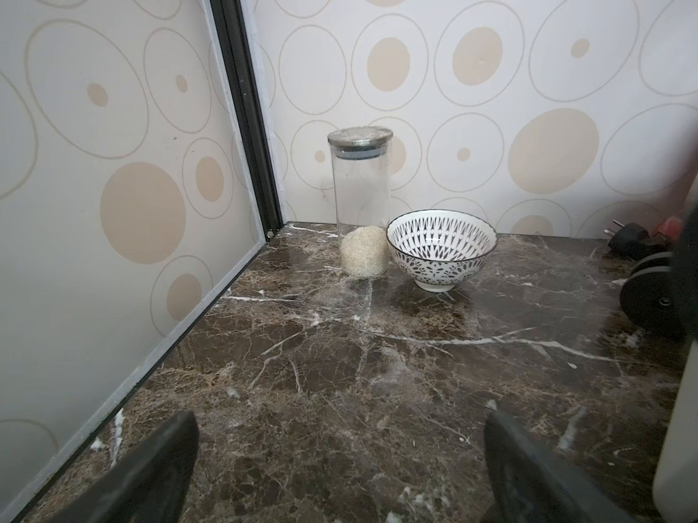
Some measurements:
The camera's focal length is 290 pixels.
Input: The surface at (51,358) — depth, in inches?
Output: ~9.6 inches
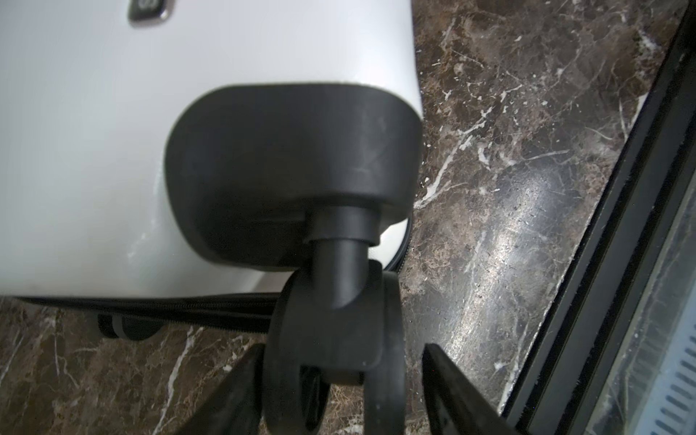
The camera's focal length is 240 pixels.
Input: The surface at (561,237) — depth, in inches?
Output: ~9.9 inches
